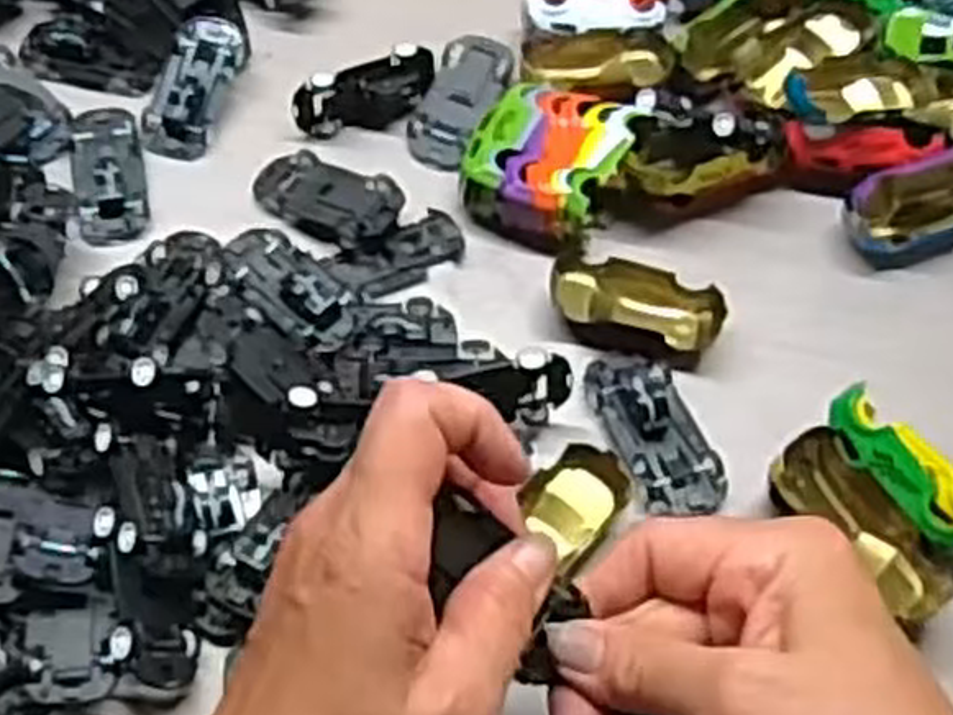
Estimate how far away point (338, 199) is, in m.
0.494
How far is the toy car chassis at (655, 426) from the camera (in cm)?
43.9
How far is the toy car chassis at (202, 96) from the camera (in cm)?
53.5
